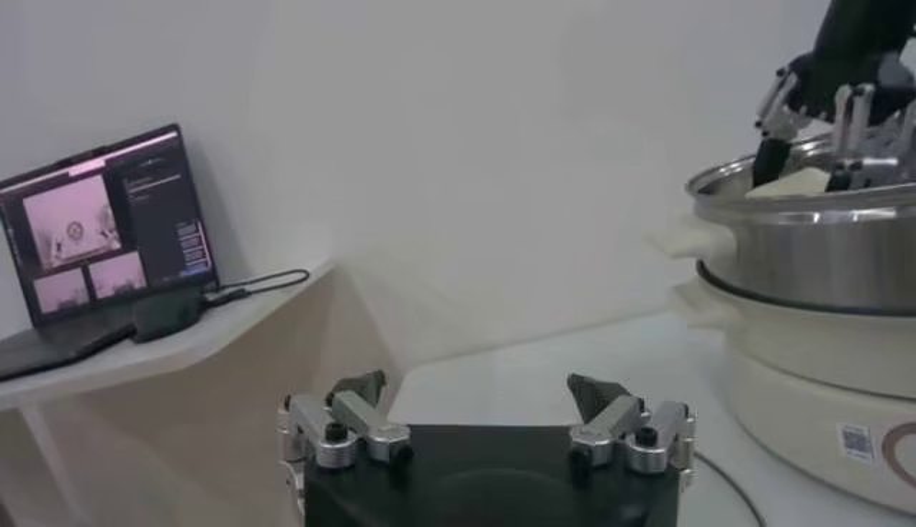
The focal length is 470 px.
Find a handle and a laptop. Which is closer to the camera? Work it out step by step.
Handle: pixel (704, 311), depth: about 37.6 cm
Laptop: pixel (100, 212), depth: about 71.8 cm
Depths: 37.6 < 71.8
Closer to the camera: handle
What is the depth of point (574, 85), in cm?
62.9
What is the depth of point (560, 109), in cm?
63.8
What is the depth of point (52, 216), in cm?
73.2
